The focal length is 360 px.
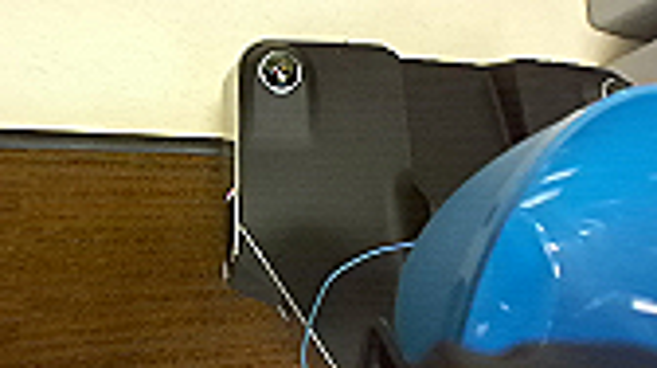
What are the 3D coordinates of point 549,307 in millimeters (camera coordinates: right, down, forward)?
(113, 63, 181)

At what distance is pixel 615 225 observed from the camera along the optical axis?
0.526 feet

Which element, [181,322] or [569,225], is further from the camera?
[181,322]

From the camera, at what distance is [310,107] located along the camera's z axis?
0.47 metres

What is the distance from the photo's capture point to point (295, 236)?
424 millimetres

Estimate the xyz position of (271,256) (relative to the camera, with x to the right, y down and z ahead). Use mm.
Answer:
(-66, 84, 413)

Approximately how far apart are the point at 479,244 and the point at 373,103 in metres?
0.38

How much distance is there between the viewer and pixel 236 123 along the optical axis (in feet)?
1.47

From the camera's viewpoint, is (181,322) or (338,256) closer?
(338,256)

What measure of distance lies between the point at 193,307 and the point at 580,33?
3.683 feet

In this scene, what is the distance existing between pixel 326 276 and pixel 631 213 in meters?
0.31

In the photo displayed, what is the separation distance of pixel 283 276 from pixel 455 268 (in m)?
0.29

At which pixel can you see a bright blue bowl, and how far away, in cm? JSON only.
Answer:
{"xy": [553, 252], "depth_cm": 18.6}

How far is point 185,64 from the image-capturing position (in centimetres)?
62.2

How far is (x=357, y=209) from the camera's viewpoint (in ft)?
1.46

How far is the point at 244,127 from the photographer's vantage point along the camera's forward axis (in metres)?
0.45

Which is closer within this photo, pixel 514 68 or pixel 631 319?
pixel 631 319

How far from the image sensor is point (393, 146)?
0.48 meters
